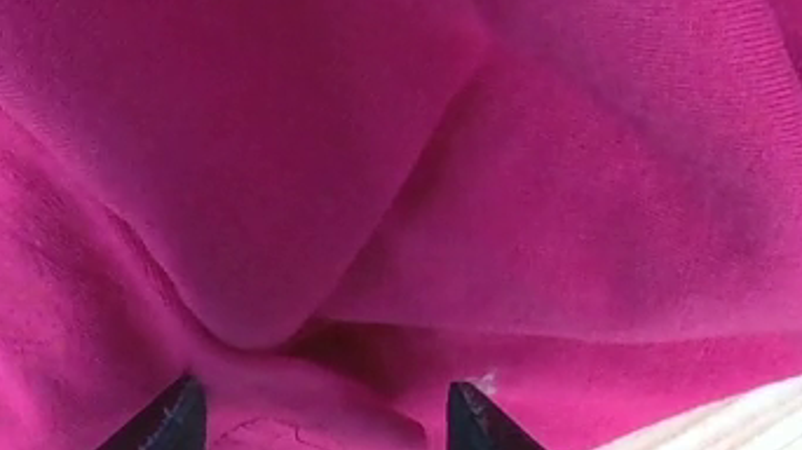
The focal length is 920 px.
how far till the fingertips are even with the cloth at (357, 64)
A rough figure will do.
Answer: 0.01 metres.
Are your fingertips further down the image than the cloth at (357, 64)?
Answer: Yes.
